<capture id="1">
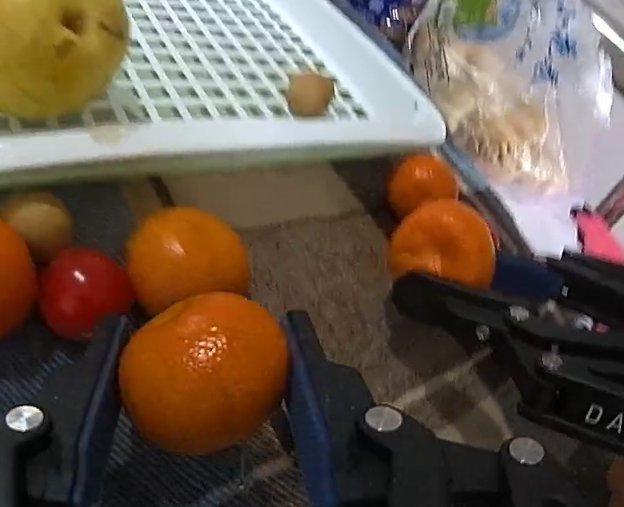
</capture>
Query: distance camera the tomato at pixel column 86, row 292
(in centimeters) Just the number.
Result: 13.0
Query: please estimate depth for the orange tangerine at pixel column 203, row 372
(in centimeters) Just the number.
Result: 9.3
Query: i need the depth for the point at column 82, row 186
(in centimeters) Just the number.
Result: 17.7
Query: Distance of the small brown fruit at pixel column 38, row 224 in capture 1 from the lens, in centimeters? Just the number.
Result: 13.7
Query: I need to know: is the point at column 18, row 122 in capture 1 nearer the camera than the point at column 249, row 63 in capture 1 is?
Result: Yep.
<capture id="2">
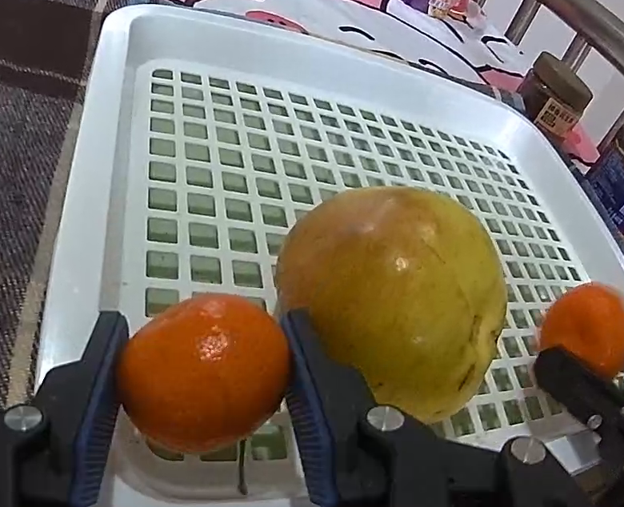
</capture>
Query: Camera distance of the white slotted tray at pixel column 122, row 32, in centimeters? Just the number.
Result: 20.6
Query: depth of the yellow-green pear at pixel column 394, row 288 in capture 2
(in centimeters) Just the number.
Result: 12.2
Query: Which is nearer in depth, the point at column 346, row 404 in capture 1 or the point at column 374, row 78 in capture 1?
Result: point at column 346, row 404 in capture 1
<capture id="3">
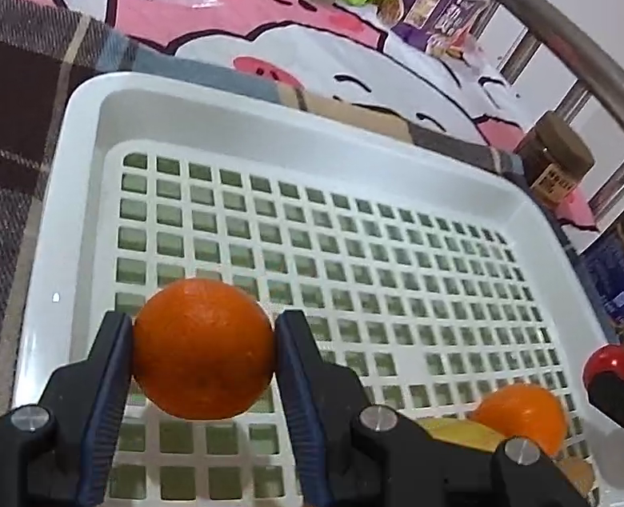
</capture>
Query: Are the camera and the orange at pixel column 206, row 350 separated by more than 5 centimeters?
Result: Yep.
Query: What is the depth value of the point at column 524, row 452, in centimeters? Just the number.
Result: 7.6
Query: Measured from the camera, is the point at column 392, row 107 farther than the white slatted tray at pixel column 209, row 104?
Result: Yep.
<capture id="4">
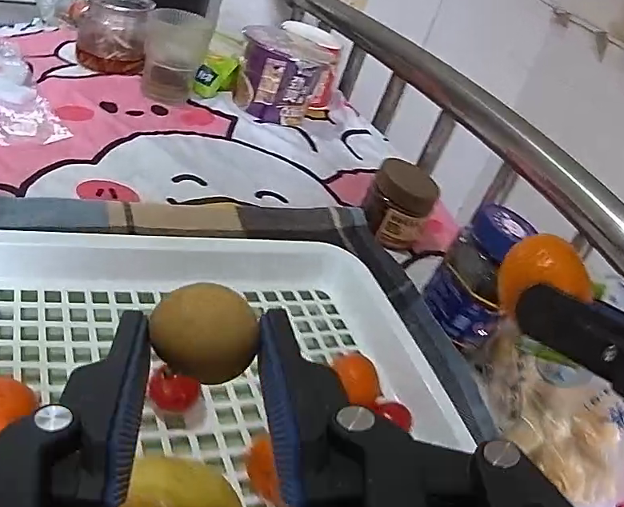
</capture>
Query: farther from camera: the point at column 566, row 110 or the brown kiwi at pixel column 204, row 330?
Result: point at column 566, row 110
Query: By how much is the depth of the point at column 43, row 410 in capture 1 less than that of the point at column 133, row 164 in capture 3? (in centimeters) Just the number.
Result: 13.5
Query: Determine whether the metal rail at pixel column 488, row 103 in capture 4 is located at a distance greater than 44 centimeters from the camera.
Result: Yep.
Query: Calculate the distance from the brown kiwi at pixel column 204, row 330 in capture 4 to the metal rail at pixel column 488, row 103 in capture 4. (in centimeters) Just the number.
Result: 61.8
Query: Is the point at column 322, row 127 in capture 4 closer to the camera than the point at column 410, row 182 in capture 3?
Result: Nope.
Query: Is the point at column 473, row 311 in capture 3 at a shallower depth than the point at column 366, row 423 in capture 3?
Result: Nope.
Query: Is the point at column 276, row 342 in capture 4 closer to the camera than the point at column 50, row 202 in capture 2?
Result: Yep.
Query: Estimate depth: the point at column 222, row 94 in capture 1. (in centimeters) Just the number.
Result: 24.0
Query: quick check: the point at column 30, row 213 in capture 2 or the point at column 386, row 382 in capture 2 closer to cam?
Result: point at column 386, row 382 in capture 2
